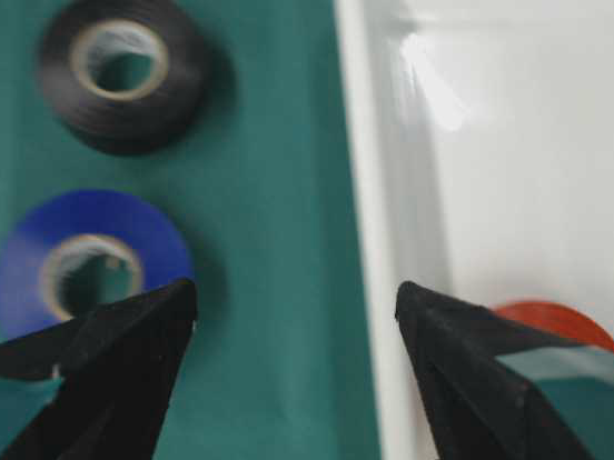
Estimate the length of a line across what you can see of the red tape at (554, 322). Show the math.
Actual span ≈ 4.2 cm
Opposite edges: (507, 302), (613, 337)
Apparent span = √((613 - 507)² + (337 - 302)²) = 112 px
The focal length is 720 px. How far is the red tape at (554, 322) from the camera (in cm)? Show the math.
Distance = focal length · actual span / apparent span = 720 · 4.2 / 112 = 27.0 cm
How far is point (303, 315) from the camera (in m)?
0.292
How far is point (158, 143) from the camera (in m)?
0.303
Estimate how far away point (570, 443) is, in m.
0.079
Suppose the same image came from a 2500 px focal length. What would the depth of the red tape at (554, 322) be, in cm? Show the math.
Distance = focal length · actual span / apparent span = 2500 · 4.2 / 112 = 93.8 cm
